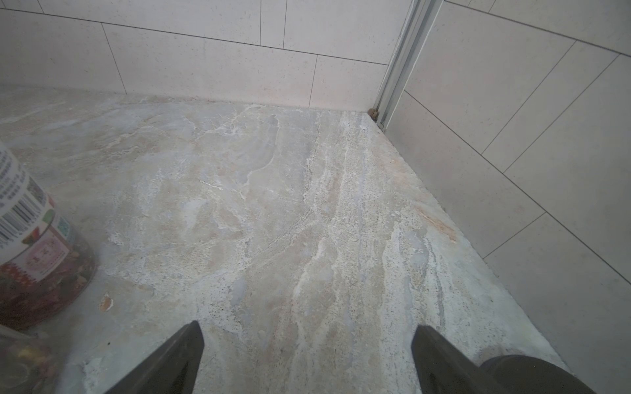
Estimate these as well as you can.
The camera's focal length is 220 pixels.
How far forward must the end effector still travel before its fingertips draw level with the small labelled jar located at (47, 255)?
About 37 mm.
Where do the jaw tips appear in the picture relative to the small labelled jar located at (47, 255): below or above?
Below.
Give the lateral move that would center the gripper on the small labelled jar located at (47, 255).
Left: 148 mm.
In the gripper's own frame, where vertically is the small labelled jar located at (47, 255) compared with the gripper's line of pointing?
Up: 10 mm.
